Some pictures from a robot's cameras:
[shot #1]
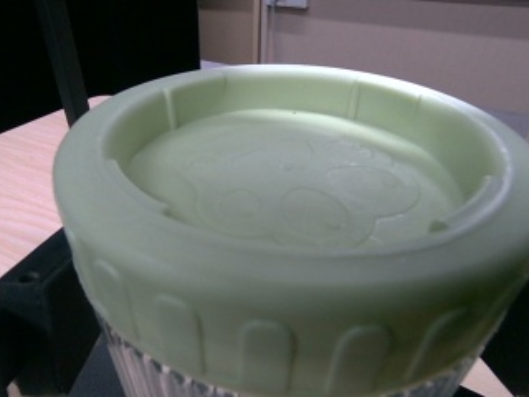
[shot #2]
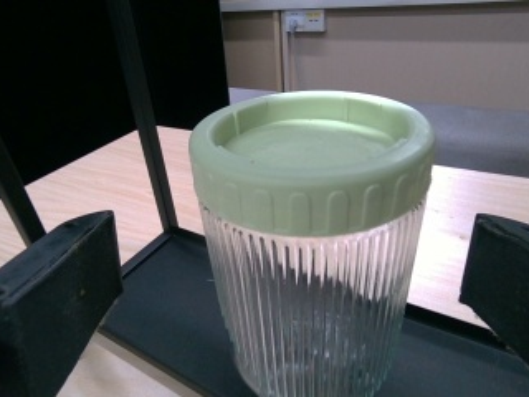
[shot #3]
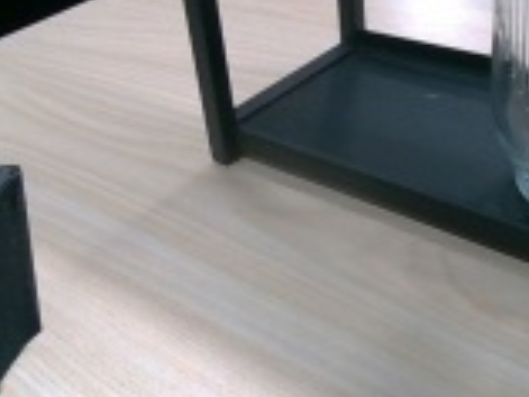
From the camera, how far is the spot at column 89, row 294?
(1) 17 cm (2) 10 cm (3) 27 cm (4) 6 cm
3
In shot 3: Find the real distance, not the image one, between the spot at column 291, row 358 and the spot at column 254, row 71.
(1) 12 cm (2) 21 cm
2
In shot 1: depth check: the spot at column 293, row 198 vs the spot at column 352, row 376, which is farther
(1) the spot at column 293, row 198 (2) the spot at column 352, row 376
1
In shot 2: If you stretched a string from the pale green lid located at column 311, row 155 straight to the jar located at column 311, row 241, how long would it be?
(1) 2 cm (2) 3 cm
2
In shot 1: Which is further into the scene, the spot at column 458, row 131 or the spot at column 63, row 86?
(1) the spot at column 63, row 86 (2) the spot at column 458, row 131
1
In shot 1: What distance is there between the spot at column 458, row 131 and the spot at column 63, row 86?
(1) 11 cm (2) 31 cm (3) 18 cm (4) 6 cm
3
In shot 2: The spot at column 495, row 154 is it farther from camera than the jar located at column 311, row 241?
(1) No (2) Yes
2
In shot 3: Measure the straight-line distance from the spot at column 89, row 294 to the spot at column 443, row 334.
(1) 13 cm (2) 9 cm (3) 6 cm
1
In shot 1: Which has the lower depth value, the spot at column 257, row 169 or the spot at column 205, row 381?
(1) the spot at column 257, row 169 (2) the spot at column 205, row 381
2
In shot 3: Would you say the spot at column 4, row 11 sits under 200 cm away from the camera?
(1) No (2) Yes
2
